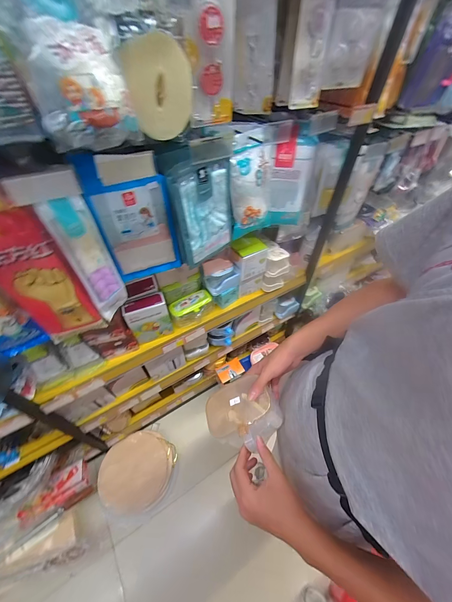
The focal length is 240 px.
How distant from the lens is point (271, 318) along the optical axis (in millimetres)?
1304

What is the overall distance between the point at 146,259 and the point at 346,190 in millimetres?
811

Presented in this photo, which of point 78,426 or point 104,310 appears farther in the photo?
point 78,426

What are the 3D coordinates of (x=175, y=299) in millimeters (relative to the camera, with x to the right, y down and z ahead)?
(-199, -7, 942)

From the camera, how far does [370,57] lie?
2.065 ft

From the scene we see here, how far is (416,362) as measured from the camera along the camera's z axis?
231 millimetres

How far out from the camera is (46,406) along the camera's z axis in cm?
77.3

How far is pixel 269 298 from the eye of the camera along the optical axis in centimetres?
111.4

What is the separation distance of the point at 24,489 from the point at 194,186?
1.303m

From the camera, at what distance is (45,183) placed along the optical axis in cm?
37.7

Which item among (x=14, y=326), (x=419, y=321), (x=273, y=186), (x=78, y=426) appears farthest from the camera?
(x=78, y=426)

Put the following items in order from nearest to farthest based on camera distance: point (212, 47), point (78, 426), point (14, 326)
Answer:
point (212, 47)
point (14, 326)
point (78, 426)

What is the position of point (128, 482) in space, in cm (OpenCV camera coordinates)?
(-47.3, 87.8, 115.5)

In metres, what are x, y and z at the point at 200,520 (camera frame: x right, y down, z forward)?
(-0.125, 1.085, 1.181)

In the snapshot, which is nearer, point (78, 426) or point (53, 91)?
point (53, 91)

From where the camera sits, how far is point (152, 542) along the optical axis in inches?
42.67

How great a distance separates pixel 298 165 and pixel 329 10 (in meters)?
0.310

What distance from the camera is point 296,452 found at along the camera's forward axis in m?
0.438

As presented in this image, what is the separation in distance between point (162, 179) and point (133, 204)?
8.6 cm

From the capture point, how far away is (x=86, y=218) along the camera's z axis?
0.507 meters

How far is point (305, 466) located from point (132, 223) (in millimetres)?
616

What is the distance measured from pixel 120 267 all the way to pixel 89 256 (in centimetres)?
9.0

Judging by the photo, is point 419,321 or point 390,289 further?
point 390,289
